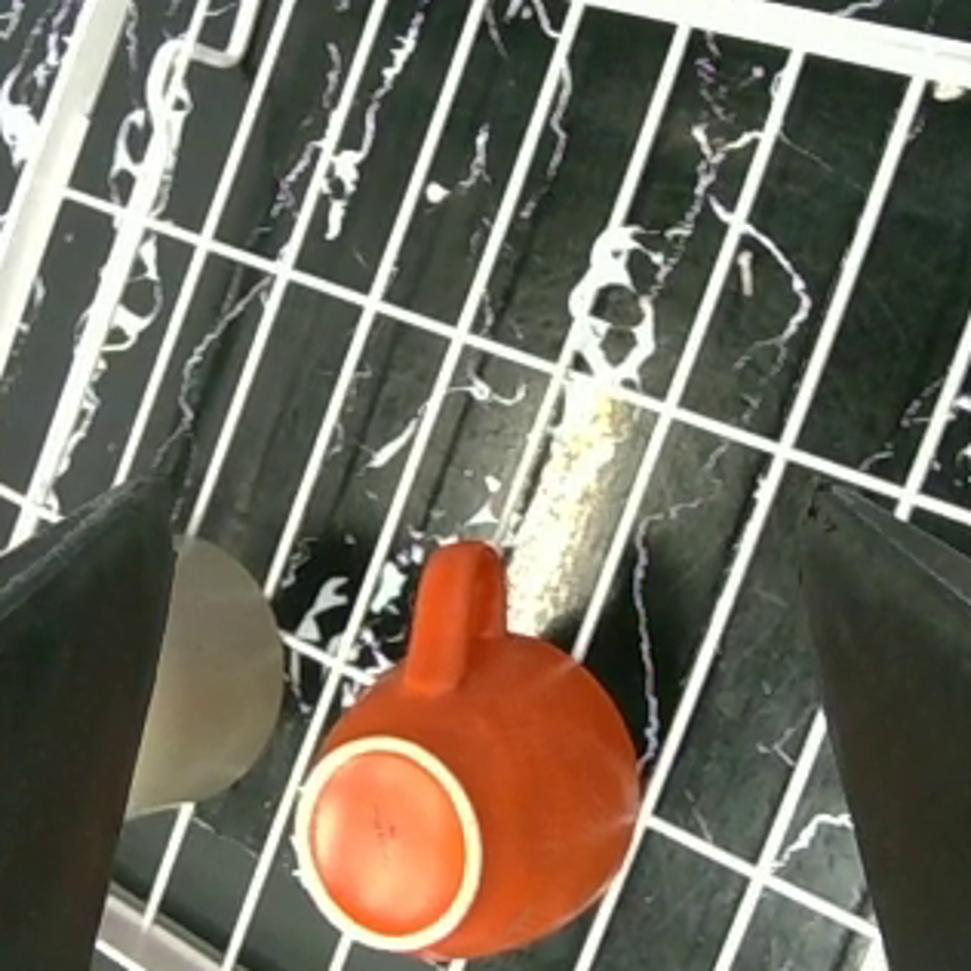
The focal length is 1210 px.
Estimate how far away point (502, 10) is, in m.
0.338
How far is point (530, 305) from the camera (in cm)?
32.6
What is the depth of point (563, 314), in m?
0.322
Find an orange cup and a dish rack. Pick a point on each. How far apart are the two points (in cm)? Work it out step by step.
Orange cup: pixel (471, 794), depth ≈ 21.4 cm
Dish rack: pixel (164, 960), depth ≈ 29.0 cm
Difference across the image ≈ 10.2 cm
Depth difference = 29.0 − 21.4 = 7.6 cm
Straight-line distance = √(difference across the image² + depth difference²) = √(10.2² + 7.6²) = 12.7 cm
